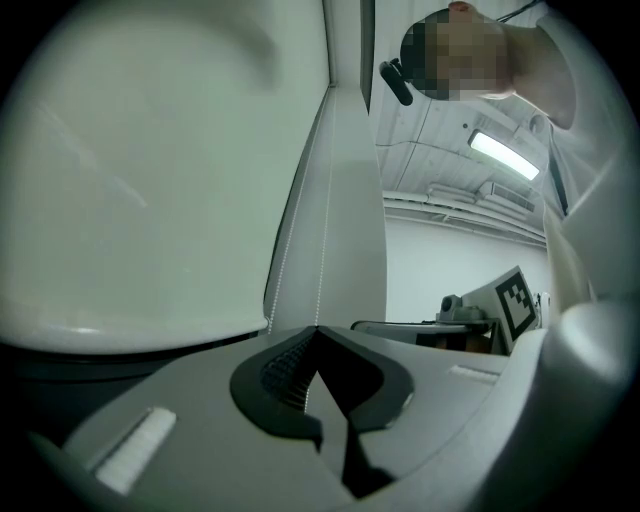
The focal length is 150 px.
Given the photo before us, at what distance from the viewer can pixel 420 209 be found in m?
1.70

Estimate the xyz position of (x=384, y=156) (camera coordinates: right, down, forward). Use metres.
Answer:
(0.790, -1.173, 1.530)

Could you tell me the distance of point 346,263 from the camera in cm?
28.2

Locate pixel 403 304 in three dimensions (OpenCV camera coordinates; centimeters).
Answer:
(107.3, 63.1, 170.2)

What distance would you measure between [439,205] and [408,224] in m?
0.51

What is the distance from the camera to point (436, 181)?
162.2cm

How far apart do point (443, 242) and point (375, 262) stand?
2.36 m

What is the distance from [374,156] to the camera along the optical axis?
380 mm

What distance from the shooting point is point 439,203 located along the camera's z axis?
5.082 feet

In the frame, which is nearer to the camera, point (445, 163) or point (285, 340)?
point (285, 340)

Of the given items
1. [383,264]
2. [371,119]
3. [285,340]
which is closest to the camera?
[285,340]

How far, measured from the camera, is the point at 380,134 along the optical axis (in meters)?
1.29

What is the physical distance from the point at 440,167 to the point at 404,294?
5.525ft

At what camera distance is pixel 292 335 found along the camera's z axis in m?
0.09

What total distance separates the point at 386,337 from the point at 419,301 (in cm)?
207.2

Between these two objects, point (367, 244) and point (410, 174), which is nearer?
point (367, 244)

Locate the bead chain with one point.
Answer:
(323, 250)

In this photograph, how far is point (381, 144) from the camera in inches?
55.04
